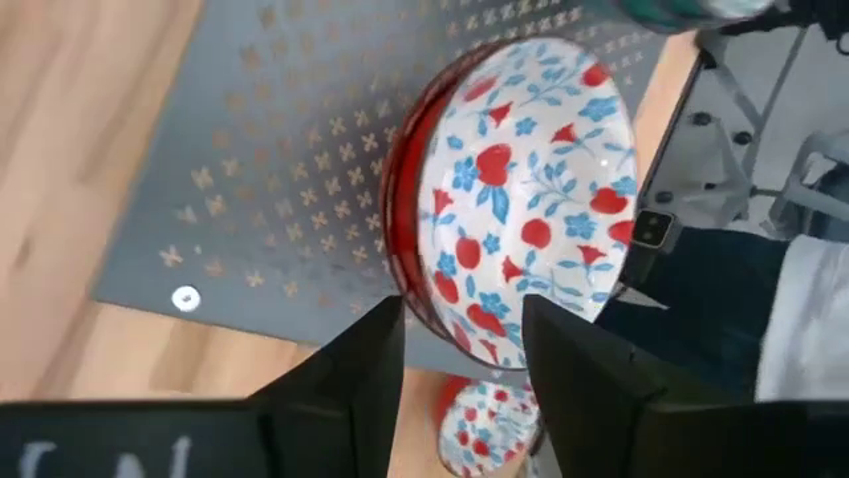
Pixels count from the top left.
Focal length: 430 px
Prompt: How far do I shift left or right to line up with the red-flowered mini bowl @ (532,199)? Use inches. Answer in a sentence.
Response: The side-to-side move that centers the gripper on the red-flowered mini bowl @ (532,199) is 1.5in right.

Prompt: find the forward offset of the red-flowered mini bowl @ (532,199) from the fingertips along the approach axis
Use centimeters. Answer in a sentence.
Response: The red-flowered mini bowl @ (532,199) lies ahead of the gripper tips, along the gripper axis, by 9.4cm.

